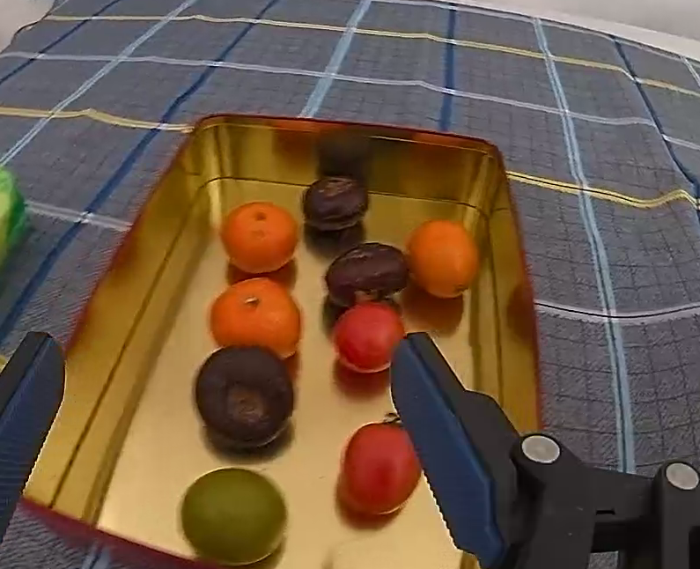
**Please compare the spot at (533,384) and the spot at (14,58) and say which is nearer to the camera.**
the spot at (533,384)

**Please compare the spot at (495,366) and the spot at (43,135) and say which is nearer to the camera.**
the spot at (495,366)

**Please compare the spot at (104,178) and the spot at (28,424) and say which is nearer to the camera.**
the spot at (28,424)

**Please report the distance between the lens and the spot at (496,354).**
about 25.1 cm

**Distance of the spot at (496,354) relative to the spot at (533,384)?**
about 5.5 cm

